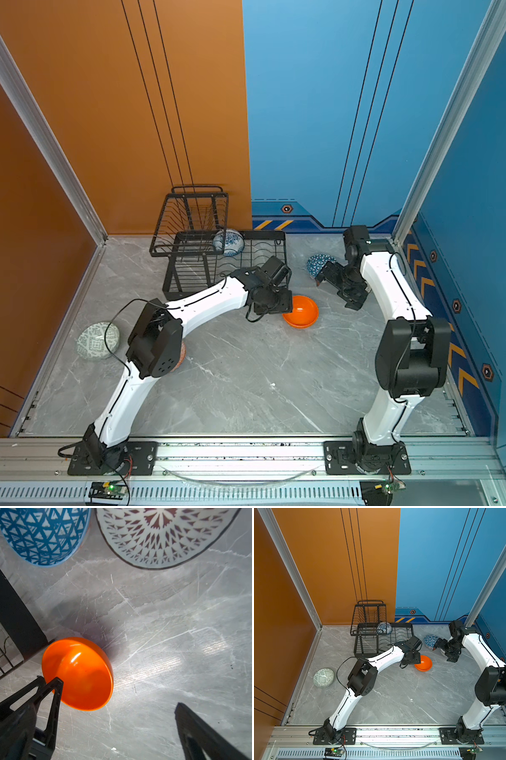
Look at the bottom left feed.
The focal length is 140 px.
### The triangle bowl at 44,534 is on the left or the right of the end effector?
left

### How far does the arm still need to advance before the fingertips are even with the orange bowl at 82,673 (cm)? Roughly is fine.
12

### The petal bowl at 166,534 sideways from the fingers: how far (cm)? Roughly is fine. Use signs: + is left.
-7

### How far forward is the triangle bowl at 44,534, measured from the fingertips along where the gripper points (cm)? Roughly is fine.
16

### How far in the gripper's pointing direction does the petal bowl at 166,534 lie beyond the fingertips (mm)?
116

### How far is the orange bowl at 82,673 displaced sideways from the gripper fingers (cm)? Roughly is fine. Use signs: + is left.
+4

